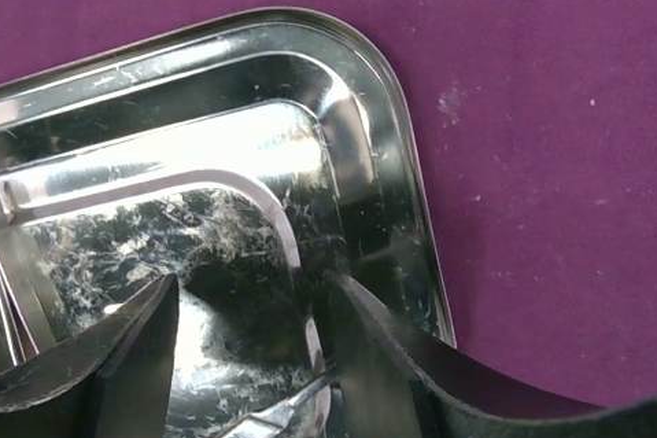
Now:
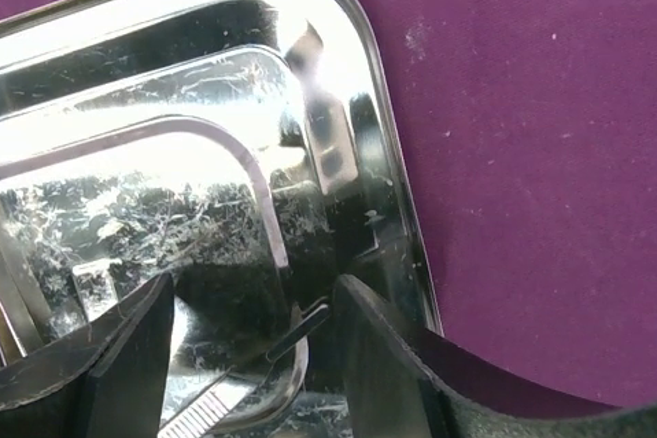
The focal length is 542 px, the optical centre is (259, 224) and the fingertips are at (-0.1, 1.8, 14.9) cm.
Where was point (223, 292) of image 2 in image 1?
[247, 338]
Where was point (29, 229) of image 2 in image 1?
[61, 269]
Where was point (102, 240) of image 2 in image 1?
[131, 283]
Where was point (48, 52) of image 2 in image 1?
[83, 100]
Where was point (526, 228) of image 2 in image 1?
[555, 293]
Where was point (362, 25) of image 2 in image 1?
[391, 83]
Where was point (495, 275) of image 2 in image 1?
[522, 337]
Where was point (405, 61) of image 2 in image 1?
[437, 124]
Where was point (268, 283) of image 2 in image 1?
[291, 332]
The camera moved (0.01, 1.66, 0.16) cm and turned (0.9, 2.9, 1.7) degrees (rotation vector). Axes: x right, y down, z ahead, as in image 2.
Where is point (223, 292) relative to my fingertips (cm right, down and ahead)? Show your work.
In image 1: (247, 338)
Lens distortion: small
Without the rotation = (247, 338) rotated by (-0.9, -2.9, -1.7) degrees = (223, 348)
Parallax in y = 348 − 292 = 56 px
Pixels from centre = 348 − 224 = 124 px
Depth = (focal length × move down − pixels from centre × move ahead) / parallax = (542 × 1.66 − 124 × 0.16) / 56 = (899.72 − 19.84) / 56 = 879.88 / 56 = 15.7 cm
Right of the camera = (x − centre x) × depth / focal length = (223 − 259) × 15.7 / 542 = -1.0 cm
Down from the camera = (y − centre y) × depth / focal length = (292 − 224) × 15.7 / 542 = 2.0 cm
From the fingertips = (right, down, depth) − fingertips = (-1.0, 2.0, 15.7) − (-0.1, 1.8, 14.9) = (-0.9, 0.2, 0.8) cm
Between the fingers? yes
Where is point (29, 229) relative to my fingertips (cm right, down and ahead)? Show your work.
In image 1: (61, 269)
Lens distortion: small
Without the rotation = (61, 269) rotated by (-0.9, -2.9, -1.7) degrees = (31, 285)
Parallax in y = 285 − 229 = 56 px
Pixels from centre = 285 − 224 = 61 px
Depth = (focal length × move down − pixels from centre × move ahead) / parallax = (542 × 1.66 − 61 × 0.16) / 56 = (899.72 − 9.76) / 56 = 889.96 / 56 = 15.9 cm
Right of the camera = (x − centre x) × depth / focal length = (29 − 259) × 15.9 / 542 = -6.7 cm
Down from the camera = (y − centre y) × depth / focal length = (229 − 224) × 15.9 / 542 = 0.1 cm
From the fingertips = (right, down, depth) − fingertips = (-6.7, 0.1, 15.9) − (-0.1, 1.8, 14.9) = (-6.6, -1.7, 1.0) cm
Between the fingers? no
